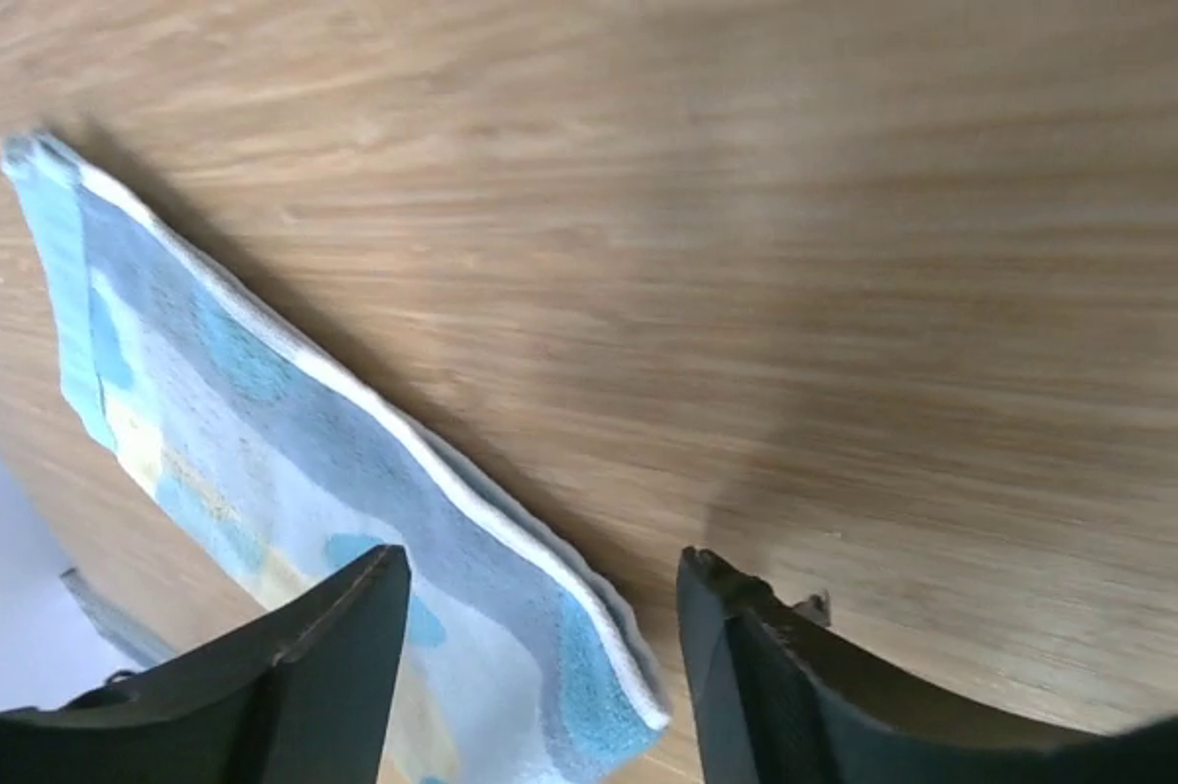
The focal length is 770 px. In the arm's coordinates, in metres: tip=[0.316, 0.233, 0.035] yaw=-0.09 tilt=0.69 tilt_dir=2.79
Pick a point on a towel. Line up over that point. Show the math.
Towel: at (261, 445)
Where the gripper would land: (615, 493)
Error right in the image ≈ -0.115 m
Error up in the image ≈ -0.035 m, ignoring height (the point only appears above the landing spot because of the viewpoint)
Image right, in the arm's axes = (cos(yaw), sin(yaw)) = (cos(-0.09), sin(-0.09)) = (0.996, -0.090)
Image up, in the arm's axes = (-sin(yaw), cos(yaw)) = (0.090, 0.996)
Move = error right × image right + error up × image up = -0.115 × (0.996, -0.090) + (-0.035) × (0.090, 0.996) = (-0.118, -0.025) m
Goal = tip + move = (0.316, 0.233) + (-0.118, -0.025) = (0.198, 0.208) m
Distance to move = √((-0.118)² + (-0.025)²) = 0.121 m
Lined up before the move (within 0.02 m)? 0.121 ≥ 0.02, so no
